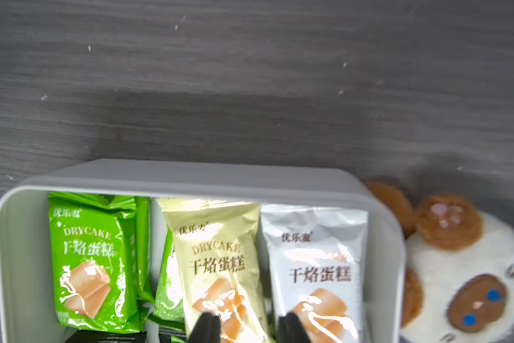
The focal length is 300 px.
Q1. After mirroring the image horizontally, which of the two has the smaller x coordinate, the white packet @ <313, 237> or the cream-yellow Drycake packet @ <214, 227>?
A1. the white packet

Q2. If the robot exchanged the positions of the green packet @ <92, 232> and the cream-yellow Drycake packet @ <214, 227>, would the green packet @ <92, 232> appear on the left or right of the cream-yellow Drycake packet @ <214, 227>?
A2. right

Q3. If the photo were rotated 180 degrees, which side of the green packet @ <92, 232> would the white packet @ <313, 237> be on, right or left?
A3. left

